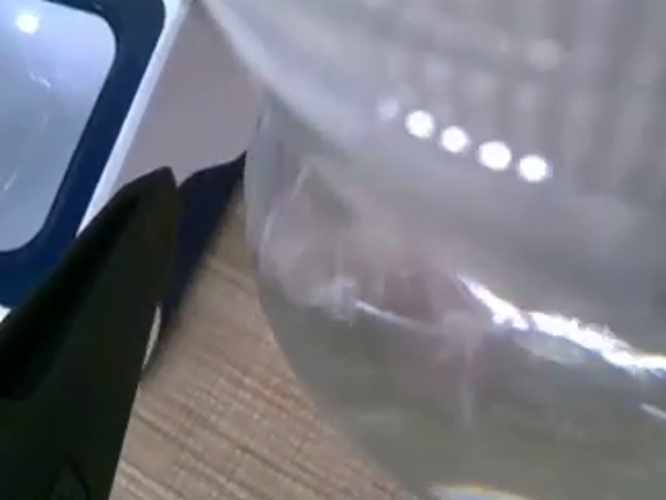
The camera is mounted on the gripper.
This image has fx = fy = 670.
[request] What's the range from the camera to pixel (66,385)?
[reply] About 8.7 centimetres.
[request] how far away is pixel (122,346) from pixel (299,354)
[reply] About 10.5 centimetres.
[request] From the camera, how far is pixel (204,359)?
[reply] About 21.7 centimetres.
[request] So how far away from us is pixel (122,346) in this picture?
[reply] About 10.4 centimetres.
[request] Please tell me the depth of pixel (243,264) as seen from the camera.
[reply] About 22.4 centimetres.
